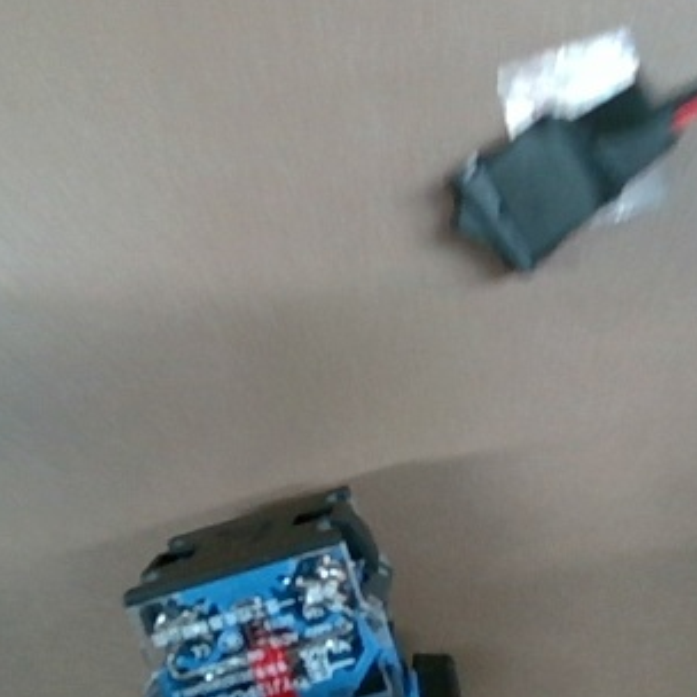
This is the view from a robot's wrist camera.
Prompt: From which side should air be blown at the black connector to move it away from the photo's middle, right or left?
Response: Left

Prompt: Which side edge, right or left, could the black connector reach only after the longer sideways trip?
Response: Left

